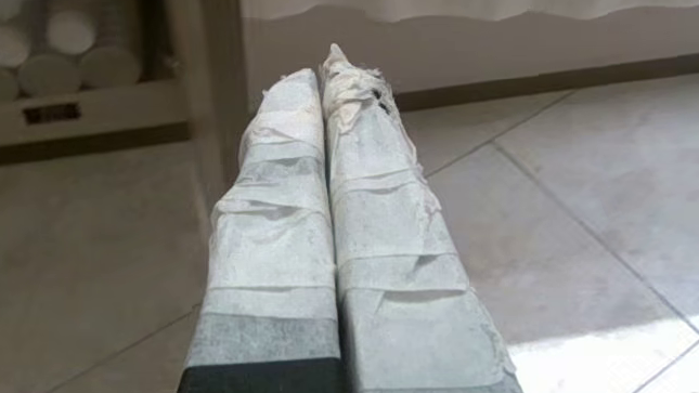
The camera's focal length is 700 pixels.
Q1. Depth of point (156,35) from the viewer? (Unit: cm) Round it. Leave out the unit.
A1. 88

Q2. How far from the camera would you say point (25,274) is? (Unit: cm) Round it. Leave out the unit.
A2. 84

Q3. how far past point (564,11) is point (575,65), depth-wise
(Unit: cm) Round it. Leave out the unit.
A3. 14

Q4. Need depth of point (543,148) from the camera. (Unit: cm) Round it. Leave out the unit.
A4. 99

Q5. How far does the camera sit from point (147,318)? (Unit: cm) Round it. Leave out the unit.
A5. 81

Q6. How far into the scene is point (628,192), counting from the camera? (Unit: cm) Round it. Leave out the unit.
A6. 96

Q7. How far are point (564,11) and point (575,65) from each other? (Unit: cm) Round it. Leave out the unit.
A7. 16

